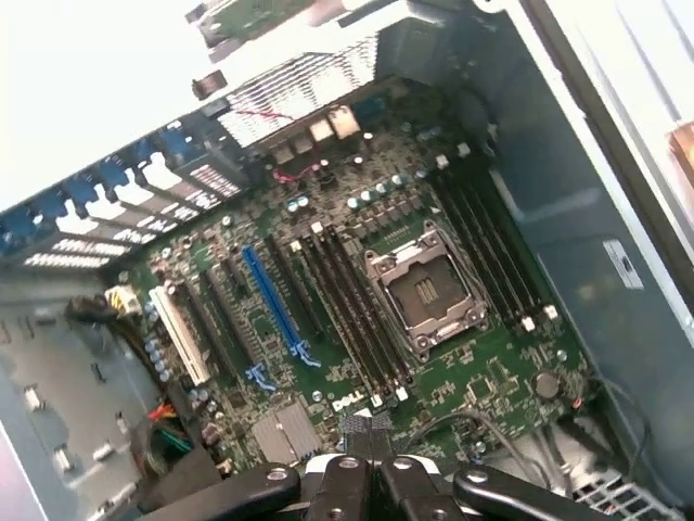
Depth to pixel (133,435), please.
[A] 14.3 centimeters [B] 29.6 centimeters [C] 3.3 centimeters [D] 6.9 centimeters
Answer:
B
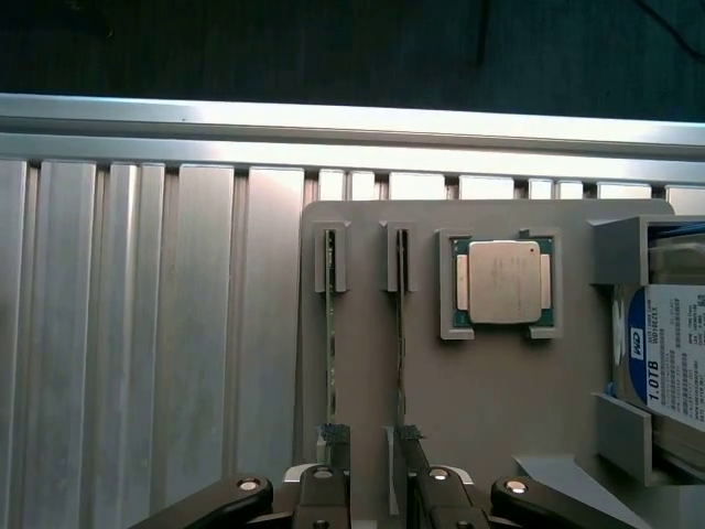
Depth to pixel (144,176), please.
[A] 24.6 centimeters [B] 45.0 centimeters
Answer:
A
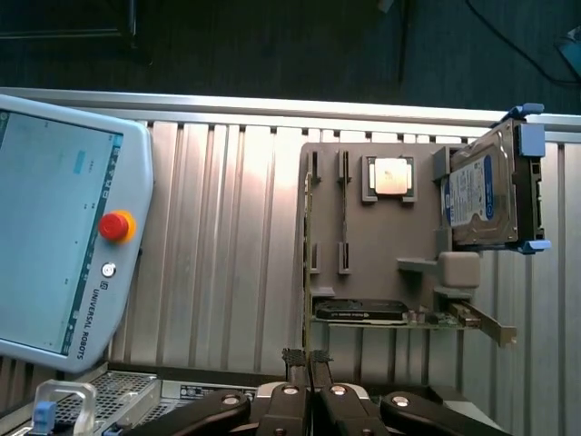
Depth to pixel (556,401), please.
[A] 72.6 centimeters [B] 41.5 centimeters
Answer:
B
